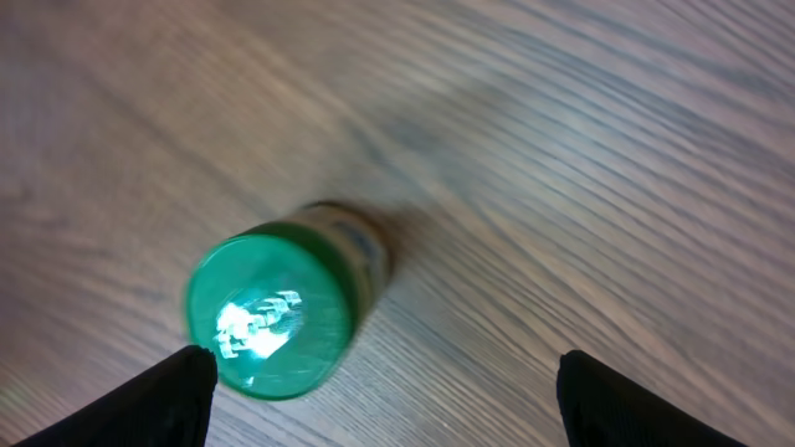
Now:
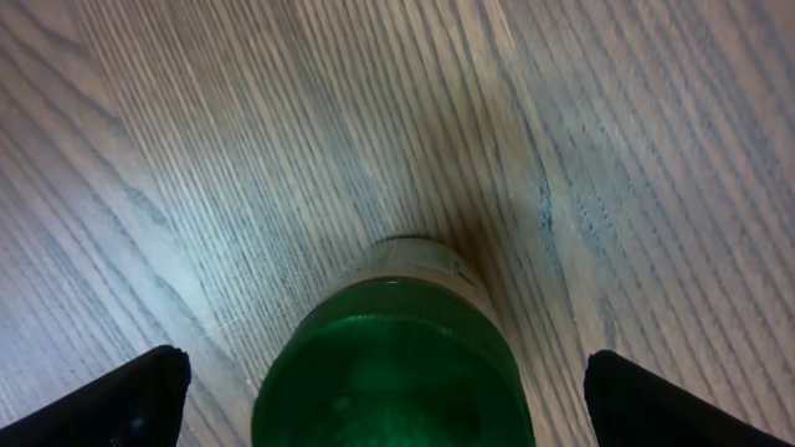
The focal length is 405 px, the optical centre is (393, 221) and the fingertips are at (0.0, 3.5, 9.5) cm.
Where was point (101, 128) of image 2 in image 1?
[99, 261]
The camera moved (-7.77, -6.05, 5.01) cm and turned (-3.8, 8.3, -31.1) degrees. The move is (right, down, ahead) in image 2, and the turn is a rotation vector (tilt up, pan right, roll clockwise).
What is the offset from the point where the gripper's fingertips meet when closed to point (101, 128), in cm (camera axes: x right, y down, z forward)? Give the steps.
Match in image 1: (99, 261)
Lens distortion: small
Corrected for the turn = (99, 261) rotated by (3.8, -8.3, 31.1) degrees = (31, 43)
Shift in y = 43 - 128 = -85 px
Pixels from centre = 43 - 221 = -178 px
Depth = (focal length * move down - pixels from centre * move ahead) / shift = (405 * (-6.05) - (-178) * 5.01) / (-85) = (-2450.25 - (-891.78)) / (-85) = -1558.47 / (-85) = 18.3 cm
Right of the camera: about -13.4 cm
Down from the camera: about -4.3 cm
From the fingertips = (right, down, depth) - fingertips = (-13.4, -4.3, 18.3) - (0.0, 3.5, 9.5) = (-13.4, -7.8, 8.8) cm
Between the fingers? no
